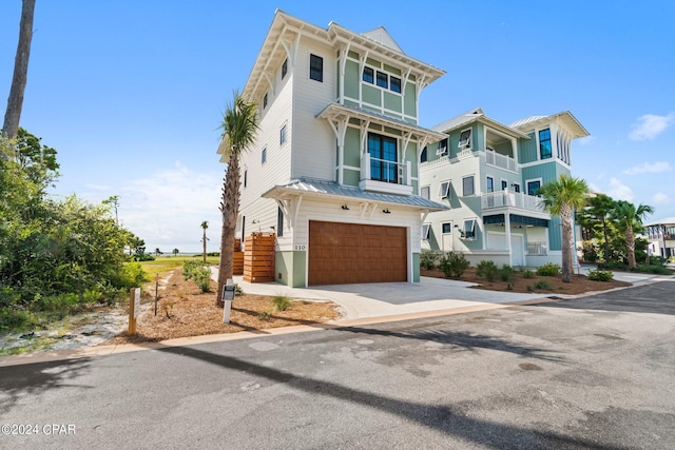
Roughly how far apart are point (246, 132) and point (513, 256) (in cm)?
2196

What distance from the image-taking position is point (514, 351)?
4816 mm

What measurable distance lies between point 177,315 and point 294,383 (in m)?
4.44

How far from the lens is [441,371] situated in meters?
3.98

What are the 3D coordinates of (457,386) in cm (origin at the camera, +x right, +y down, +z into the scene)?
(140, 189, 354)

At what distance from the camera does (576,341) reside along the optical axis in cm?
537

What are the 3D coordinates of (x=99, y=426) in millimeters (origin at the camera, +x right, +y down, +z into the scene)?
(-2119, 1795, 2689)

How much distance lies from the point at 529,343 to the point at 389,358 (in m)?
2.73

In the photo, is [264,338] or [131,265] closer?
[264,338]

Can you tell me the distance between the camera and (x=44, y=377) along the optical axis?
367 centimetres

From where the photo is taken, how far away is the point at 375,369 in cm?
403

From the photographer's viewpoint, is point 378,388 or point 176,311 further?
point 176,311

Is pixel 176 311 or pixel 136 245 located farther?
pixel 136 245

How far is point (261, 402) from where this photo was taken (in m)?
3.13

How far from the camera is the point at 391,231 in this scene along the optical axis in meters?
14.1

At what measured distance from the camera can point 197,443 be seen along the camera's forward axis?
8.03 feet

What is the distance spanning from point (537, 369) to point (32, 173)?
1244 cm

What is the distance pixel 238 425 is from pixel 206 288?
827 centimetres

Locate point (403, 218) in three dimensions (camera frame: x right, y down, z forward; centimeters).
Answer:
(312, -30, 1428)

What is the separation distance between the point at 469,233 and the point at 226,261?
61.6 feet

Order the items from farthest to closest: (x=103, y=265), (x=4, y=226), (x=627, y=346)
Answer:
1. (x=103, y=265)
2. (x=4, y=226)
3. (x=627, y=346)

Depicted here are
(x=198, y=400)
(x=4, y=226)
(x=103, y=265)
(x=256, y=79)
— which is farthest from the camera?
(x=256, y=79)

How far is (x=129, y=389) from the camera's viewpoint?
3398mm
